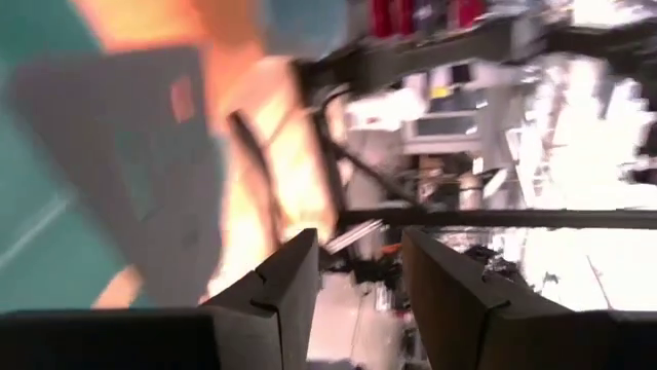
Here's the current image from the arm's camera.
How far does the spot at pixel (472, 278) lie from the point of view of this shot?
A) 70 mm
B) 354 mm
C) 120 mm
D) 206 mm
A)

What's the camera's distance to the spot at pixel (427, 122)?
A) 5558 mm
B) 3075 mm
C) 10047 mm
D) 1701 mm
A)

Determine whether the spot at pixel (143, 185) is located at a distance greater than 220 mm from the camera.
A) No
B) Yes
B)

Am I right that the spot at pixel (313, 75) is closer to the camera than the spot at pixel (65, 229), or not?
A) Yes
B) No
B)

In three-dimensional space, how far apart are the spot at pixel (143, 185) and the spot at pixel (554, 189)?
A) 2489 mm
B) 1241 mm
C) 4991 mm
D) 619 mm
C)

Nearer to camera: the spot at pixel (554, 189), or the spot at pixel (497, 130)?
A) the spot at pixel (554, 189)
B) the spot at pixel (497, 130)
A)

